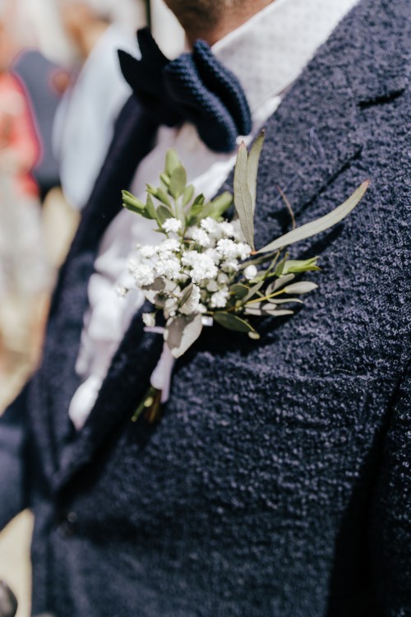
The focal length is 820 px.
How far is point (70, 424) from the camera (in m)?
0.590
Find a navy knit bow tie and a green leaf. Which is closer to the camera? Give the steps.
Navy knit bow tie: pixel (189, 92), depth: about 47.3 cm
Green leaf: pixel (318, 222), depth: about 42.5 cm
Depths: 42.5 < 47.3
Closer to the camera: green leaf
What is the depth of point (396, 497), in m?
0.445
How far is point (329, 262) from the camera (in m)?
0.448
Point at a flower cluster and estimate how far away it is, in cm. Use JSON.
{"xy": [191, 267], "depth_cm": 43.1}
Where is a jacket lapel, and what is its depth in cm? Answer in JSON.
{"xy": [76, 285], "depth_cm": 61.1}
